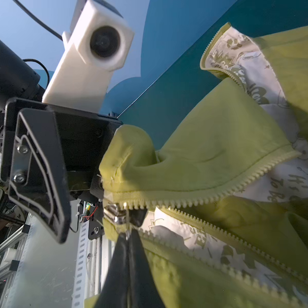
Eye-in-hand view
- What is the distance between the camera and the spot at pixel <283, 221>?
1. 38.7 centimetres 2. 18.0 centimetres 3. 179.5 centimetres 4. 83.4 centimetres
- 2.
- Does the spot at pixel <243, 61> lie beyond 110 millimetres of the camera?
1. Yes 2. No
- 1.
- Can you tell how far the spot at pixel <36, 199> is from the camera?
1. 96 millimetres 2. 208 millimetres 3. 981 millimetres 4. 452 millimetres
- 1.
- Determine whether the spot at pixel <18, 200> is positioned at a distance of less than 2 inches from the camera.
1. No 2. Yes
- 1.
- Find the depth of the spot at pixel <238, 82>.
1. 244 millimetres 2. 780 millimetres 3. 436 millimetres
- 1.
